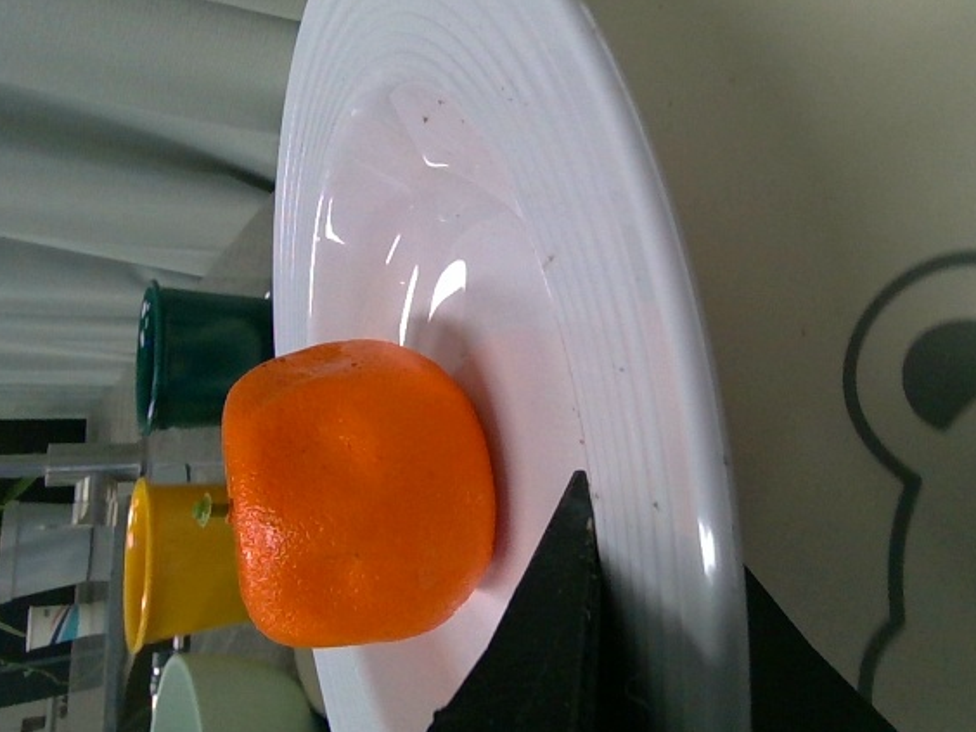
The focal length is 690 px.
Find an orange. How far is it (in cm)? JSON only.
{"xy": [359, 468], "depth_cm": 14.2}
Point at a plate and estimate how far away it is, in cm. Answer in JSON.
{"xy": [473, 213], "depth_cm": 15.7}
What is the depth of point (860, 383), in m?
0.108
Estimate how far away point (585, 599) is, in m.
0.072
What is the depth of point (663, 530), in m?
0.067
